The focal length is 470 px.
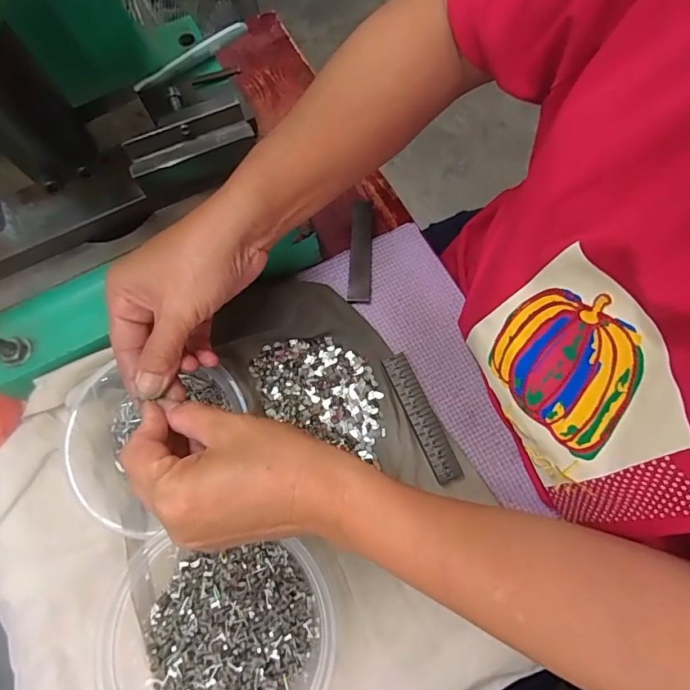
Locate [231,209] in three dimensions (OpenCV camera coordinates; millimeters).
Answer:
(-64, -77, 259)

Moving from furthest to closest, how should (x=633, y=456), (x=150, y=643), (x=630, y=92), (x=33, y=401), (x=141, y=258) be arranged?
1. (x=33, y=401)
2. (x=150, y=643)
3. (x=141, y=258)
4. (x=633, y=456)
5. (x=630, y=92)

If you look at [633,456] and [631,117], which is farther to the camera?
[633,456]

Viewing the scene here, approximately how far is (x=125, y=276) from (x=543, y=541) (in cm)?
25.7

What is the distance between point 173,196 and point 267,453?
221 millimetres

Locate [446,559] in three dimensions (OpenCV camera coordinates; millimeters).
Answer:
(45, 95, 214)

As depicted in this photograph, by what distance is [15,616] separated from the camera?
0.33 metres

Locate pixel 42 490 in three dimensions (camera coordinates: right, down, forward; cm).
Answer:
(-22.3, 10.6, 34.9)

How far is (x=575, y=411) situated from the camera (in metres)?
0.26

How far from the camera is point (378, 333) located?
378mm

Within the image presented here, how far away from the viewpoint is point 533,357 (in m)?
0.29

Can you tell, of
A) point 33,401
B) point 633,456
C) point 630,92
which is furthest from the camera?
point 33,401

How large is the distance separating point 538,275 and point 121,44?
361 millimetres

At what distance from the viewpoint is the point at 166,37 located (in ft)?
1.32

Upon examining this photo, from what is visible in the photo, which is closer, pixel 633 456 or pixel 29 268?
pixel 633 456

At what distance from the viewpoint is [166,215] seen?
348 millimetres

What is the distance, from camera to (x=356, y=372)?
36.6 centimetres

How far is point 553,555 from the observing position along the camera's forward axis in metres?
0.22

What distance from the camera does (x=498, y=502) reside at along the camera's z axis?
0.34 metres

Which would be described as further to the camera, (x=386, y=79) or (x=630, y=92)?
(x=386, y=79)

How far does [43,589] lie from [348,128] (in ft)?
1.23

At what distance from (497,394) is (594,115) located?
177 millimetres

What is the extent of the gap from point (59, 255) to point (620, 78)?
36.4 cm
